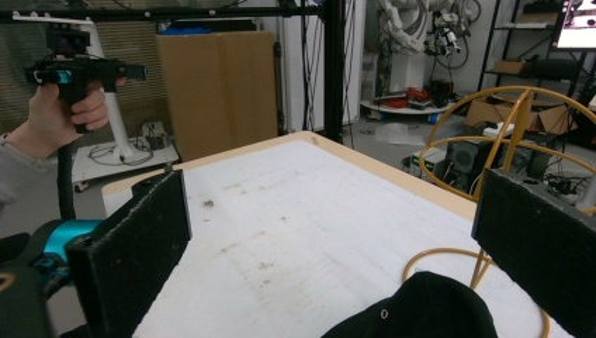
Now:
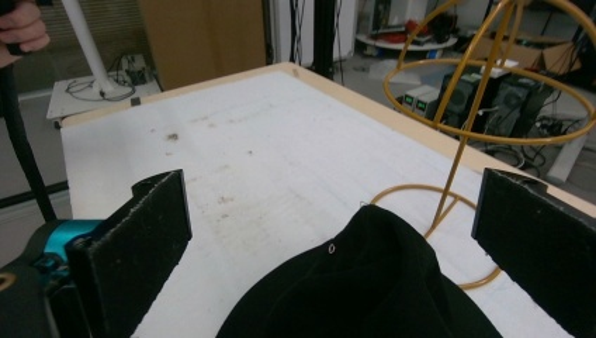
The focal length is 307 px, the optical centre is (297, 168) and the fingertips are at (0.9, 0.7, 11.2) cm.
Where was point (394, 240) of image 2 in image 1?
[462, 305]
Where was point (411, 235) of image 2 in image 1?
[477, 301]
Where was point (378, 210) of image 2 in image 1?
[434, 276]
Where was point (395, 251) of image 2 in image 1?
[466, 313]
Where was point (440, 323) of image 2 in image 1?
out of view
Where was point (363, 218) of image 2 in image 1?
[419, 285]
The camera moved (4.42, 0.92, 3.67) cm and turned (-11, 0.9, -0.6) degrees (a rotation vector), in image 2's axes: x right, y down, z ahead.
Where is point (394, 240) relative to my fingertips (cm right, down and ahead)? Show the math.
Same point in image 1: (462, 305)
Lens distortion: small
Corrected for the turn = (462, 305) rotated by (11, -0.9, 0.6) degrees = (445, 240)
Shift in x = 445 - 394 = 51 px
Pixels from centre = 445 - 297 = 148 px
Depth = (focal length * move right - pixels from centre * move ahead) / shift = (307 * 4.42 - 148 * 3.67) / 51 = (1356.94 - 543.16) / 51 = 813.78 / 51 = 16.0 cm
Right of the camera = (x - centre x) * depth / focal length = (394 - 297) * 16.0 / 307 = 5.1 cm
Down from the camera = (y - centre y) * depth / focal length = (240 - 168) * 16.0 / 307 = 3.8 cm
From the fingertips = (right, down, depth) - fingertips = (5.1, 3.8, 16.0) - (0.9, 0.7, 11.2) = (4.2, 3.1, 4.8) cm
Is that point where the fingertips would close? no
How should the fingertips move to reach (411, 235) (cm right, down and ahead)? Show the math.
Same point in image 1: (477, 301)
Lens distortion: small
Corrected for the turn = (477, 301) rotated by (11, -0.9, 0.6) degrees = (459, 236)
Shift in x = 459 - 411 = 48 px
Pixels from centre = 459 - 297 = 162 px
Depth = (focal length * move right - pixels from centre * move ahead) / shift = (307 * 4.42 - 162 * 3.67) / 48 = (1356.94 - 594.54) / 48 = 762.4 / 48 = 15.9 cm
Right of the camera = (x - centre x) * depth / focal length = (411 - 297) * 15.9 / 307 = 5.9 cm
Down from the camera = (y - centre y) * depth / focal length = (235 - 168) * 15.9 / 307 = 3.5 cm
From the fingertips = (right, down, depth) - fingertips = (5.9, 3.5, 15.9) - (0.9, 0.7, 11.2) = (5.0, 2.8, 4.7) cm
Is that point where the fingertips would close? no
